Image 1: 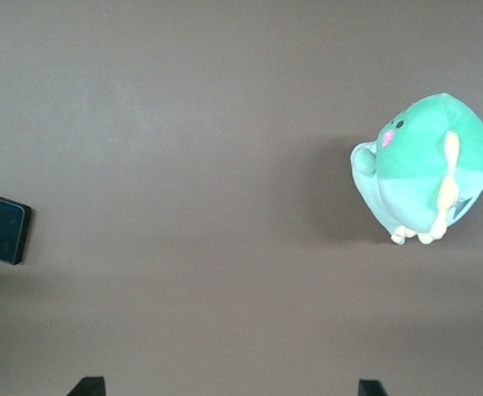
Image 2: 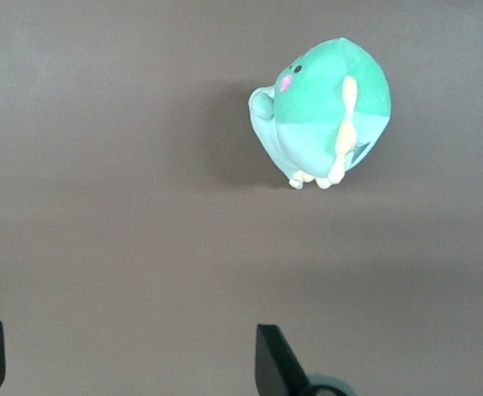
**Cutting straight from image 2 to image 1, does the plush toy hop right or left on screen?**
right

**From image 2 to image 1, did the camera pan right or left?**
left

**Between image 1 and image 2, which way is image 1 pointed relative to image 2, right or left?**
left

